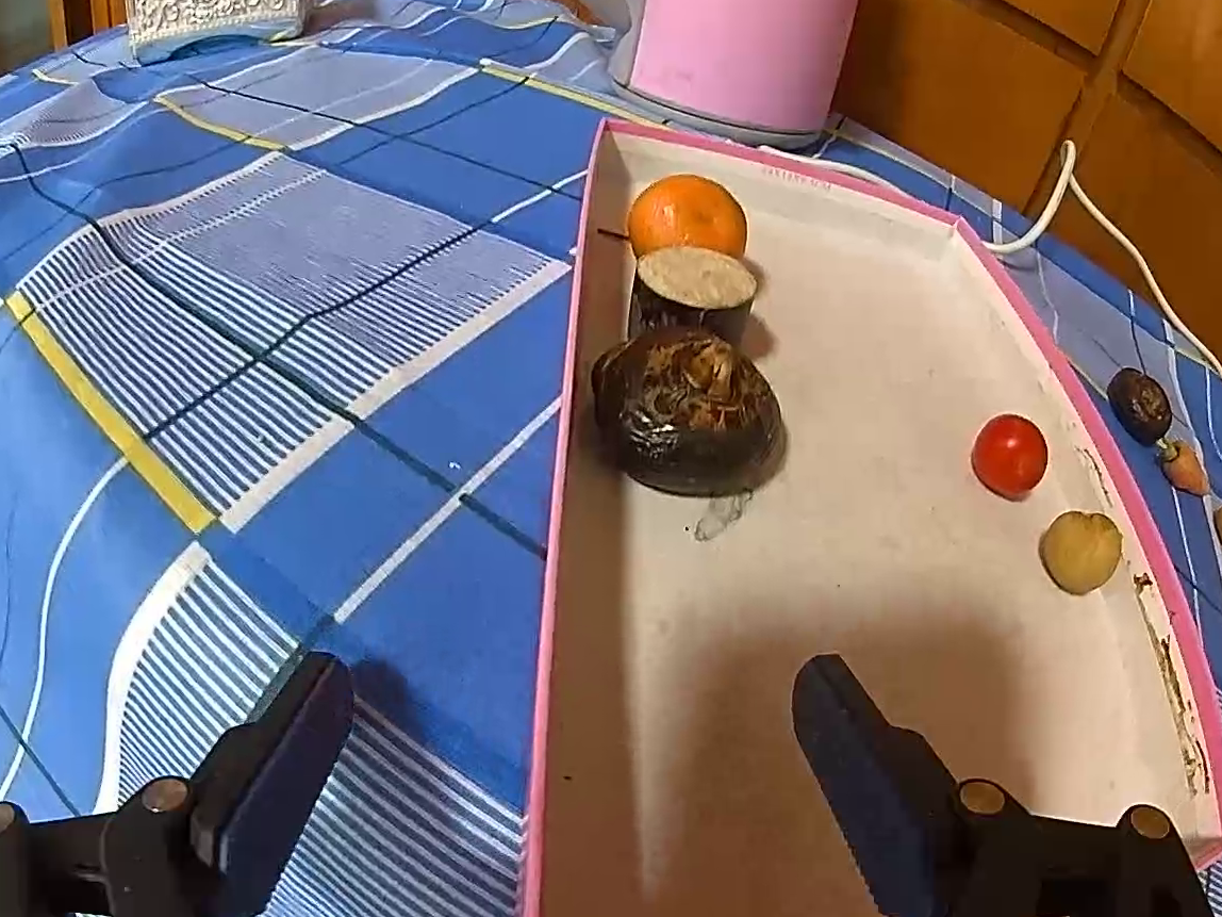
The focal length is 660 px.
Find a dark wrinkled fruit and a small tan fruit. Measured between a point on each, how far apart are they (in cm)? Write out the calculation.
Dark wrinkled fruit: pixel (684, 412), depth ≈ 15.1 cm
Small tan fruit: pixel (1082, 542), depth ≈ 15.0 cm
Gap in the image plane ≈ 13.0 cm
Depth gap = 15.1 - 15.0 = 0.1 cm
Total distance = √(gap in the image plane² + depth gap²) = √(13.0² + 0.1²) = 13.0 cm
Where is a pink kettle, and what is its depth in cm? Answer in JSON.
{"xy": [732, 9], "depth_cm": 28.2}
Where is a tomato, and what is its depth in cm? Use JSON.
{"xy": [1010, 451], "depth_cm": 17.1}
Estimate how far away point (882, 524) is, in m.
0.168
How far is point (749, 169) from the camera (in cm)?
26.8
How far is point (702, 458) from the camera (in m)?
0.151
